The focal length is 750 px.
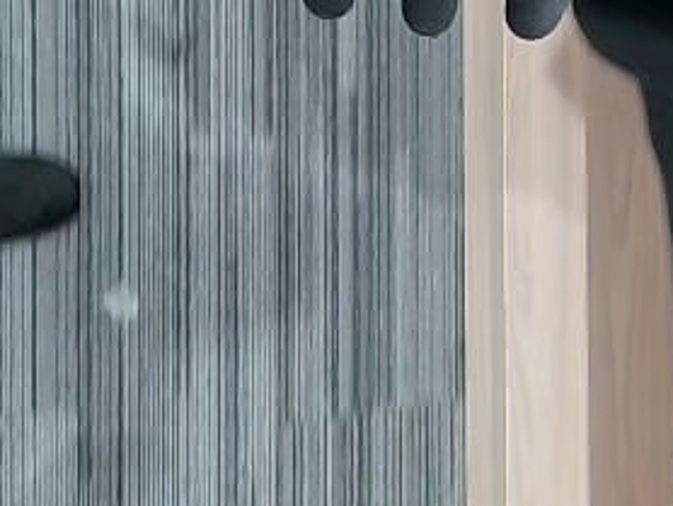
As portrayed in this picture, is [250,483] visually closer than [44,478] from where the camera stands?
No

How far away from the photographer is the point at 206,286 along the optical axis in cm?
66.3

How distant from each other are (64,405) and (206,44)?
31.5cm

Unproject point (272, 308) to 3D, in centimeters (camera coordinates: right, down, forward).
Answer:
(-5.6, 4.9, 68.9)

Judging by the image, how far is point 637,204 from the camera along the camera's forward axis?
779mm

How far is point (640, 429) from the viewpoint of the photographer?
793 mm

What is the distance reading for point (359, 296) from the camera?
0.725m

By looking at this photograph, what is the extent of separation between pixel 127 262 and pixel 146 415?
127mm

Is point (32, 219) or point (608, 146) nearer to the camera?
point (32, 219)

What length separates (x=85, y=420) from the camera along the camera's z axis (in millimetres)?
626

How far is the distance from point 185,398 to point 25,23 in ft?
1.065

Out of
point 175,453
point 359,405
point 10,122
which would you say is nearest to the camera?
point 10,122

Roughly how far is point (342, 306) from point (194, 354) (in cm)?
14.3

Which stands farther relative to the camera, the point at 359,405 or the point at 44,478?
the point at 359,405

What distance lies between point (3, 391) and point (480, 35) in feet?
1.707

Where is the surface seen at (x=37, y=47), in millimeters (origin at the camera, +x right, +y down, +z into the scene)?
(-228, -159, 597)

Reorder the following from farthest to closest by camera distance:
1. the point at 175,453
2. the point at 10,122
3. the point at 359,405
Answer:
the point at 359,405 > the point at 175,453 > the point at 10,122

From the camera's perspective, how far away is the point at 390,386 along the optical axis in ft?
2.444

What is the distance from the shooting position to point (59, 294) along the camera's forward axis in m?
0.614

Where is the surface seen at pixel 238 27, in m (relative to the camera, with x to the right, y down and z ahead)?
(-0.084, -0.196, 0.661)

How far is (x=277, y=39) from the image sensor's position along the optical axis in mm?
676

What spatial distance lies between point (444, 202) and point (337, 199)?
11.9cm

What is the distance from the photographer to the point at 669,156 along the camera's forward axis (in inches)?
2.78
